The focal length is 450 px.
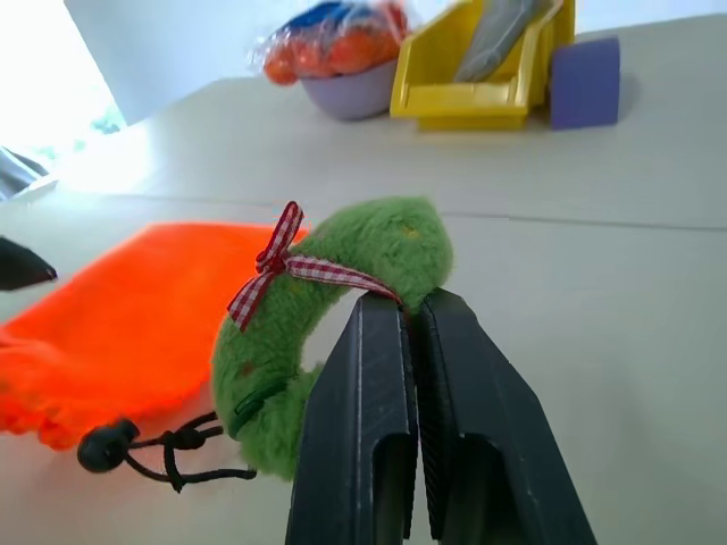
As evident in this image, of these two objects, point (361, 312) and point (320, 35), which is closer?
point (361, 312)

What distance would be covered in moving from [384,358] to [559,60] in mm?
395

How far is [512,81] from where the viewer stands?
1.208 feet

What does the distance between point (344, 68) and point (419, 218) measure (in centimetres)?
38.7

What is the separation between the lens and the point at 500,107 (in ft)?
1.236

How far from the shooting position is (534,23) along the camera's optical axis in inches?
14.37

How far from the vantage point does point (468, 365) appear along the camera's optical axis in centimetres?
6.8

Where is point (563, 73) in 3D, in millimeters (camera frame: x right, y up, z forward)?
(171, 164, 369)

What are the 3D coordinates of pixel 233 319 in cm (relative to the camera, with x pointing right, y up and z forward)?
(-2.9, -1.1, 10.4)

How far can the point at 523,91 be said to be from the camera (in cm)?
36.4

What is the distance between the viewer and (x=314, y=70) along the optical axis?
0.451m

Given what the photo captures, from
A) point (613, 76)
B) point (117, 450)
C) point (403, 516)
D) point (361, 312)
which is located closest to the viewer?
point (403, 516)

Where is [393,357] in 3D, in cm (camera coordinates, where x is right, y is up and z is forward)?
(0.6, -1.3, 7.0)

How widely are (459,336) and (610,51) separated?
15.35 inches

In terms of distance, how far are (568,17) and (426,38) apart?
133mm

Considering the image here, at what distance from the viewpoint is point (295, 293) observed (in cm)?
10.8

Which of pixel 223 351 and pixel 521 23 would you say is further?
pixel 521 23

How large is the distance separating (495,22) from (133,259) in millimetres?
354

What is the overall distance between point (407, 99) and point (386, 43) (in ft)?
0.215

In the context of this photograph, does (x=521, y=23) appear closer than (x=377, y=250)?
No

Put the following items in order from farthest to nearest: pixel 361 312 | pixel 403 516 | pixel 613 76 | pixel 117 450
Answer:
pixel 613 76 > pixel 117 450 > pixel 361 312 > pixel 403 516

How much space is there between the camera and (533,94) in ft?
1.244

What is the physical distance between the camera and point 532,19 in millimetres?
365
